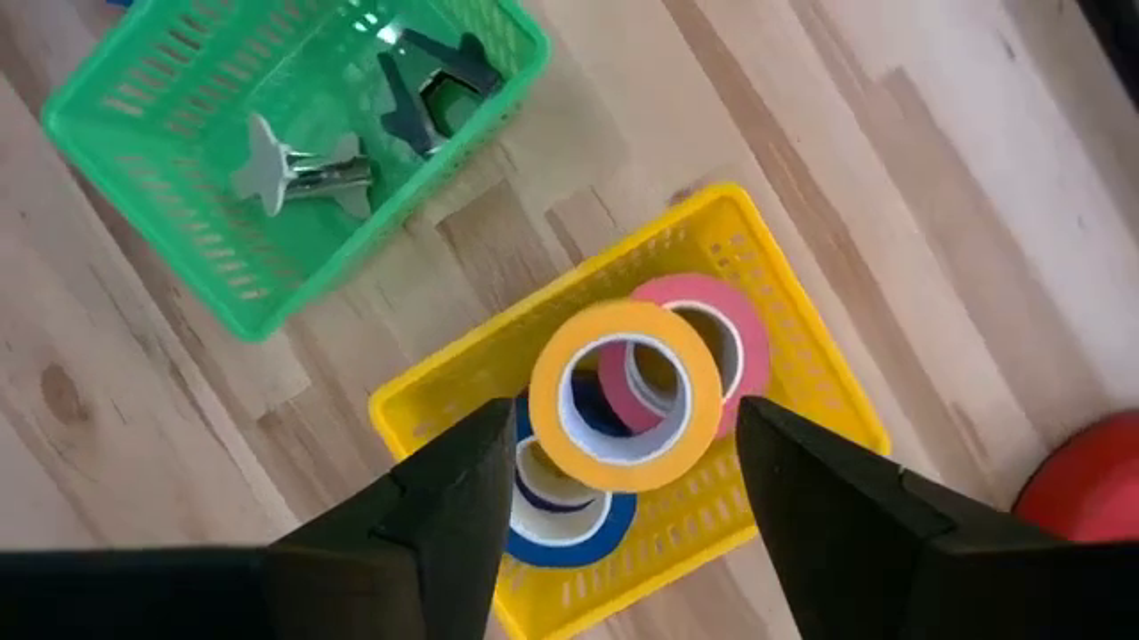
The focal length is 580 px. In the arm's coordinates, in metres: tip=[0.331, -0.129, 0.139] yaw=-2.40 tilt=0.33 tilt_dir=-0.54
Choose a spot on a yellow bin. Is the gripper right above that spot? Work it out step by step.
Yellow bin: pixel (810, 381)
Going straight down, the gripper lands at: (636, 360)
Error right in the picture ≈ 0.065 m
Error up in the picture ≈ -0.008 m
Picture right, in the arm's axes = (cos(yaw), sin(yaw)) = (cos(-2.40), sin(-2.40)) = (-0.737, -0.675)
Picture up, in the arm's axes = (-sin(yaw), cos(yaw)) = (0.675, -0.737)
Move = error right * picture right + error up * picture up = 0.065 * (-0.737, -0.675) + (-0.008) * (0.675, -0.737) = (-0.053, -0.038) m
Goal = tip + move = (0.331, -0.129) + (-0.053, -0.038) = (0.278, -0.167) m
Length of the move = sqrt((-0.053)^2 + (-0.038)^2) = 0.065 m
Lined up (within 0.02 m)? 0.065 >= 0.02, so no
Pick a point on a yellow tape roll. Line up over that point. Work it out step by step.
Yellow tape roll: pixel (623, 395)
Going straight down, the gripper lands at: (636, 360)
Error right in the picture ≈ -0.005 m
Error up in the picture ≈ -0.012 m
Picture right, in the arm's axes = (cos(yaw), sin(yaw)) = (cos(-2.40), sin(-2.40)) = (-0.737, -0.675)
Picture up, in the arm's axes = (-sin(yaw), cos(yaw)) = (0.675, -0.737)
Move = error right * picture right + error up * picture up = -0.005 * (-0.737, -0.675) + (-0.012) * (0.675, -0.737) = (-0.004, 0.012) m
Goal = tip + move = (0.331, -0.129) + (-0.004, 0.012) = (0.327, -0.117) m
Length of the move = sqrt((-0.004)^2 + 0.012^2) = 0.013 m
Already lined up (within 0.02 m)? 0.013 < 0.02, so yes
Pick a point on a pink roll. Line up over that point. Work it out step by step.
Pink roll: pixel (730, 338)
Going straight down, the gripper lands at: (636, 360)
Error right in the picture ≈ 0.033 m
Error up in the picture ≈ 0.009 m
Picture right, in the arm's axes = (cos(yaw), sin(yaw)) = (cos(-2.40), sin(-2.40)) = (-0.737, -0.675)
Picture up, in the arm's axes = (-sin(yaw), cos(yaw)) = (0.675, -0.737)
Move = error right * picture right + error up * picture up = 0.033 * (-0.737, -0.675) + 0.009 * (0.675, -0.737) = (-0.018, -0.029) m
Goal = tip + move = (0.331, -0.129) + (-0.018, -0.029) = (0.313, -0.158) m
Length of the move = sqrt((-0.018)^2 + (-0.029)^2) = 0.034 m
Already lined up (within 0.02 m)? 0.034 >= 0.02, so no
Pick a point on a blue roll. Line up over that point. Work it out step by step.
Blue roll: pixel (566, 507)
Going straight down, the gripper lands at: (636, 360)
Error right in the picture ≈ -0.028 m
Error up in the picture ≈ -0.063 m
Picture right, in the arm's axes = (cos(yaw), sin(yaw)) = (cos(-2.40), sin(-2.40)) = (-0.737, -0.675)
Picture up, in the arm's axes = (-sin(yaw), cos(yaw)) = (0.675, -0.737)
Move = error right * picture right + error up * picture up = -0.028 * (-0.737, -0.675) + (-0.063) * (0.675, -0.737) = (-0.022, 0.065) m
Goal = tip + move = (0.331, -0.129) + (-0.022, 0.065) = (0.309, -0.064) m
Length of the move = sqrt((-0.022)^2 + 0.065^2) = 0.069 m
Already lined up (within 0.02 m)? 0.069 >= 0.02, so no
